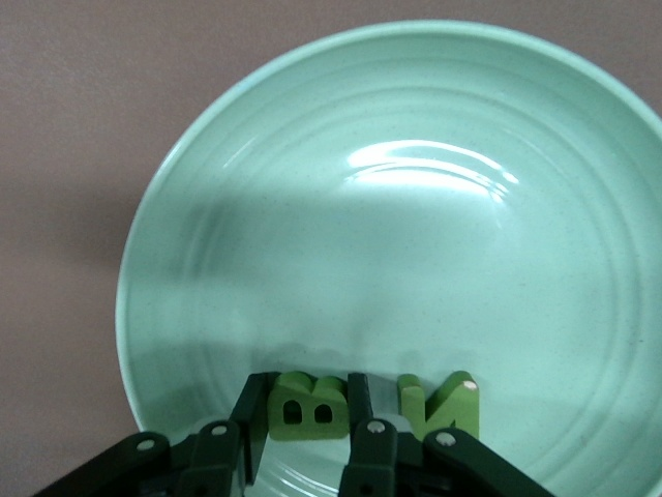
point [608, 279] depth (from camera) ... 0.14 meters
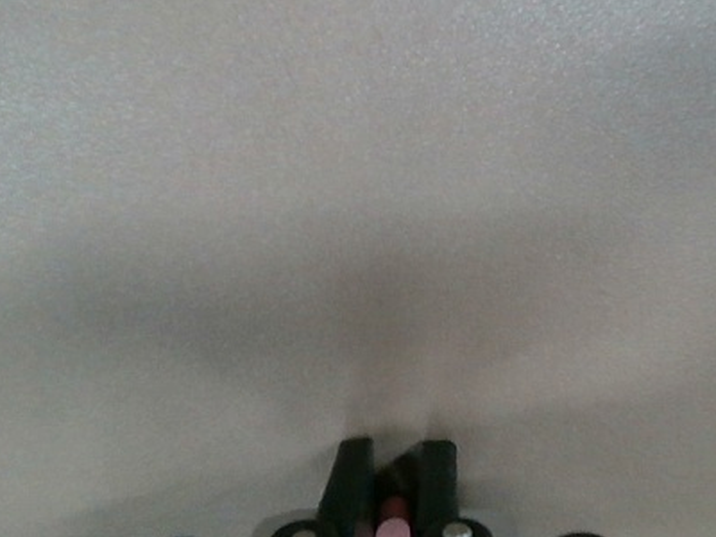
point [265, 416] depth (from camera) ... 0.16 meters
